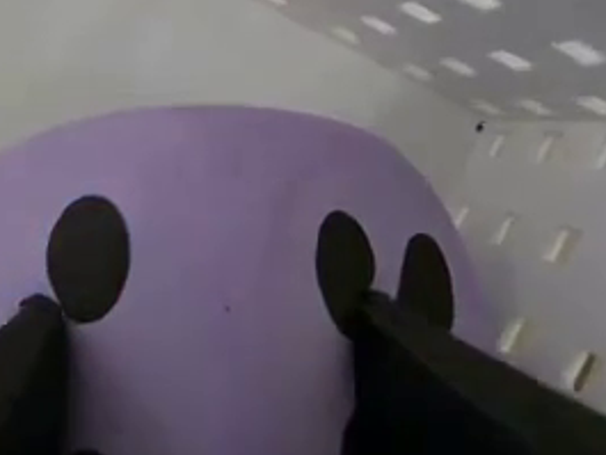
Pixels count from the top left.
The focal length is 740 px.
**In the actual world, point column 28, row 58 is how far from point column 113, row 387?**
Approximately 4.1 inches.

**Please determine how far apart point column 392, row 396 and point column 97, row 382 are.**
I get 1.4 inches.

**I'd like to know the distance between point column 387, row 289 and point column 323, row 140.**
Around 0.9 inches.

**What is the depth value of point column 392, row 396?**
3.6 inches from the camera.

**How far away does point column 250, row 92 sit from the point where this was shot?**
Maybe 6.9 inches.

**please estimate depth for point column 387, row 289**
Point column 387, row 289 sits about 4.1 inches away.

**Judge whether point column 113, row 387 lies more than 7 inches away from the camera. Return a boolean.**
false

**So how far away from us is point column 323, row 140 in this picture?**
Looks like 3.9 inches.

